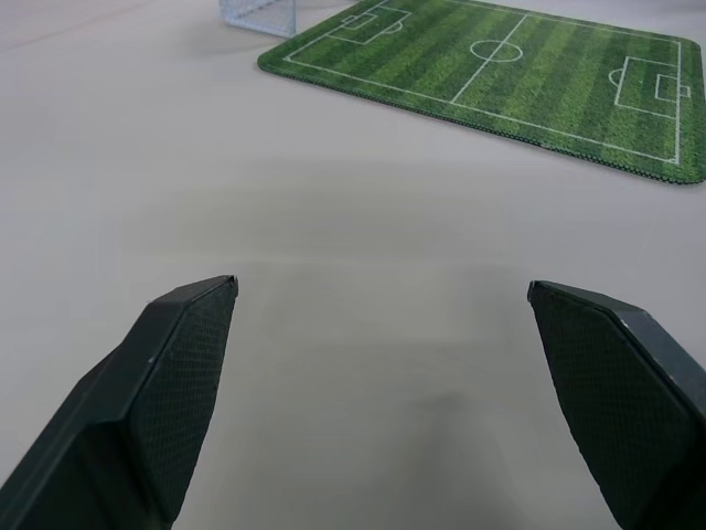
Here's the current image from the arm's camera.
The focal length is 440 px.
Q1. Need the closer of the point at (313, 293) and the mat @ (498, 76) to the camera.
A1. It looks like the point at (313, 293) is nearer.

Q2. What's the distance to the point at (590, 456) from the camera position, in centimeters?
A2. Close to 7.6 centimeters.

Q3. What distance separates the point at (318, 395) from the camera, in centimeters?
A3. Roughly 10.9 centimeters from the viewpoint.

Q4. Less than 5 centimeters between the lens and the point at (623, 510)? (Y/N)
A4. N

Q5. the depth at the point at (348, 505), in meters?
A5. Roughly 0.091 meters.

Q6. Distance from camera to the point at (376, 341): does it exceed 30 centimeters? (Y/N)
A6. N

